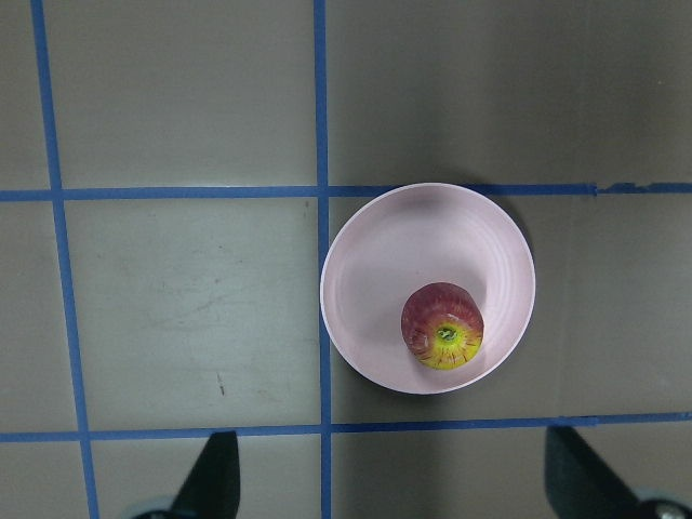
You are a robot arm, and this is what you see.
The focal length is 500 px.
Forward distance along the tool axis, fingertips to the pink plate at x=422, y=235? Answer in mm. 320
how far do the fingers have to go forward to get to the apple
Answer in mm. 259
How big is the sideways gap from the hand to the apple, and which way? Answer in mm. right by 64
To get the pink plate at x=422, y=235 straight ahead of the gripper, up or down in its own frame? up
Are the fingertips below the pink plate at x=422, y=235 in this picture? yes
